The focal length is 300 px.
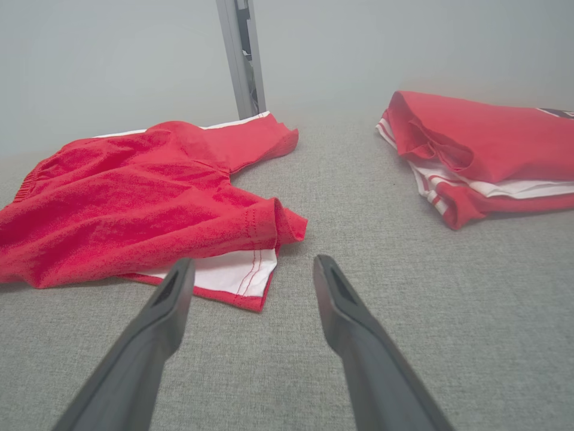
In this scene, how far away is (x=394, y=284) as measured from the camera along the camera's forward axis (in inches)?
7.30

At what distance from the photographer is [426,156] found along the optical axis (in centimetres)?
25.7

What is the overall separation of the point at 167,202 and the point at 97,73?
0.67m

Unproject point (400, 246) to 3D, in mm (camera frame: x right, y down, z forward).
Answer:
(75, 21, 208)

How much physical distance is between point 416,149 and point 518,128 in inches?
3.18

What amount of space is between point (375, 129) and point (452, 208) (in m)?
0.18

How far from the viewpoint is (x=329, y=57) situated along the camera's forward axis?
66.8 cm

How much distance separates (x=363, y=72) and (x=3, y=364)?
2.452 ft

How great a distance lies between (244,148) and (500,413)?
277mm

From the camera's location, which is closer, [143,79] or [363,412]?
[363,412]

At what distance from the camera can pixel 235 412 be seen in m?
0.14

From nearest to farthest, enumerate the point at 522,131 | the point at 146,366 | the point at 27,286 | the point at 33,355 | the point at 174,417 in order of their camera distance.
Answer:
the point at 146,366 → the point at 174,417 → the point at 33,355 → the point at 27,286 → the point at 522,131

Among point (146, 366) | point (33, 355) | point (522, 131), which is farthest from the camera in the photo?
point (522, 131)

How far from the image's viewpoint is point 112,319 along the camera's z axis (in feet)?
0.58

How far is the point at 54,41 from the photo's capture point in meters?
0.63

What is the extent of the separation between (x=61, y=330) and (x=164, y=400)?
9.4cm

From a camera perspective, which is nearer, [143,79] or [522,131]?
[522,131]

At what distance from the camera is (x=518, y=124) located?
0.882 feet

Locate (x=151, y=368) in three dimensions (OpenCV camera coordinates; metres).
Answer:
(-0.032, 0.036, 0.063)

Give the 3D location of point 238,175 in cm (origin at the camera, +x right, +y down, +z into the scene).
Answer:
(-4.9, -3.9, 29.5)

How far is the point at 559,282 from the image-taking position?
18.2 centimetres

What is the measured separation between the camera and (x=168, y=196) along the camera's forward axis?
231mm

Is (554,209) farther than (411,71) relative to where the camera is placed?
No
